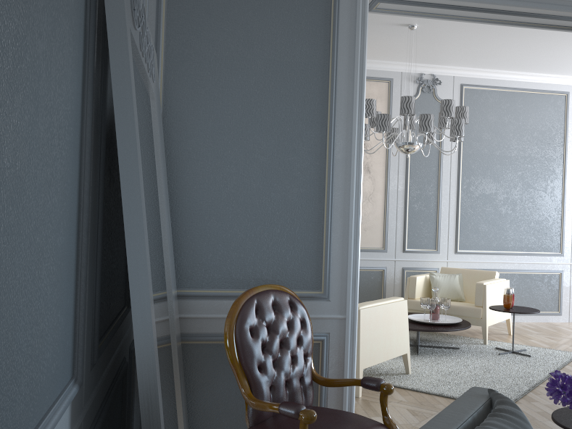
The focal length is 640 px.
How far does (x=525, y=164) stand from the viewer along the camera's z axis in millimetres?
6973

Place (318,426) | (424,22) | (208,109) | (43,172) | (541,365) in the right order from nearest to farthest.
(43,172), (318,426), (208,109), (541,365), (424,22)

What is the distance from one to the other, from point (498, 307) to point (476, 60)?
2603 mm

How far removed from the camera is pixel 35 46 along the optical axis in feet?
3.19

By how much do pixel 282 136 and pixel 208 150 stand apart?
339mm

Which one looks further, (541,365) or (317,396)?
(541,365)

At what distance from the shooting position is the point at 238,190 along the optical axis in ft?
9.55

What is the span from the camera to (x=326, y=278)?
2954 millimetres

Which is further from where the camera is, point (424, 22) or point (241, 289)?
point (424, 22)

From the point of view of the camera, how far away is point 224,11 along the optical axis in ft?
9.49

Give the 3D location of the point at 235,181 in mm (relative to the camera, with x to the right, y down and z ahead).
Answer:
(-224, -149, 2908)

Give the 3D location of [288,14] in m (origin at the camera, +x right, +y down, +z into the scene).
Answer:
(0.01, -0.91, 2.93)

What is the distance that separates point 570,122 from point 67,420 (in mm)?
6915

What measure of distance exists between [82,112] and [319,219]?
1.71 meters

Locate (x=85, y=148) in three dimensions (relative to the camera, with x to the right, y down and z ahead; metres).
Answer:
(-0.43, -0.14, 1.39)

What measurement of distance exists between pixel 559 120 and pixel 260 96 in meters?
5.21

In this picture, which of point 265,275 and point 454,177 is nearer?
point 265,275

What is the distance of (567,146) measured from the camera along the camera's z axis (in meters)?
7.04

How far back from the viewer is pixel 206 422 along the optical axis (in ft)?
9.52

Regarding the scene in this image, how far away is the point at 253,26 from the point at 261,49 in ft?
0.36

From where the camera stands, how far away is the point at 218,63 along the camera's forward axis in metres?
2.89

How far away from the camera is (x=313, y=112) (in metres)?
2.95

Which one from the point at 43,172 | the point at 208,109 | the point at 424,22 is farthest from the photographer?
the point at 424,22
